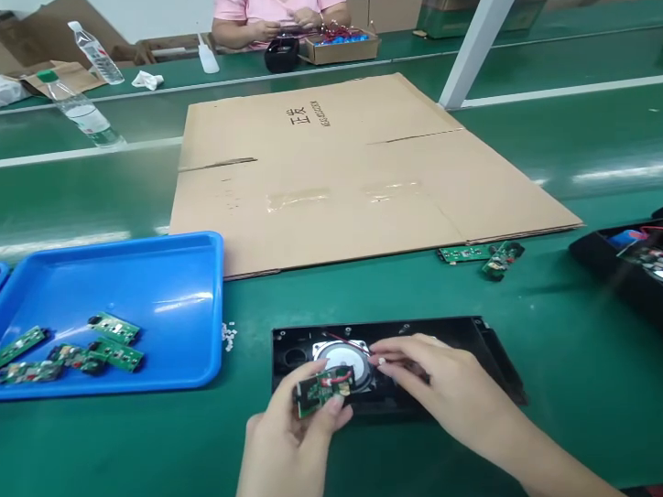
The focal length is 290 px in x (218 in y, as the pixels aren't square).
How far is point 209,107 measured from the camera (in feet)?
2.246

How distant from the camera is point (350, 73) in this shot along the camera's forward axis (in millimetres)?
1000

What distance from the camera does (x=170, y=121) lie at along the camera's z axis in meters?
1.155

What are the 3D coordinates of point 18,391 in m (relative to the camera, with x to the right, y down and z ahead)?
(-0.383, 0.230, 0.330)

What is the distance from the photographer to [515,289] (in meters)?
0.427

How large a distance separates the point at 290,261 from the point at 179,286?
0.540 feet

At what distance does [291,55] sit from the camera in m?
0.835

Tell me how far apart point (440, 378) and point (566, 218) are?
1.325 ft

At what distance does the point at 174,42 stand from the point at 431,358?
2.606m

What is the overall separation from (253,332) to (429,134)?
0.601m

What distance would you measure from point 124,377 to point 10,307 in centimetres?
24.0

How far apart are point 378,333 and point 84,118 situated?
2.588ft

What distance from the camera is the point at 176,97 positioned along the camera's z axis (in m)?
0.840

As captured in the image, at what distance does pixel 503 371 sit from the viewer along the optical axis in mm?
307

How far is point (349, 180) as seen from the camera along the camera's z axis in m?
0.530

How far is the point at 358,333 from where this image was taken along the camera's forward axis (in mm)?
400

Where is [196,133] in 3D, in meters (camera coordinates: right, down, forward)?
(-0.330, -0.369, 0.619)

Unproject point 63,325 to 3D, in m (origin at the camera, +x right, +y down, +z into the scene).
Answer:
(-0.385, 0.145, 0.382)
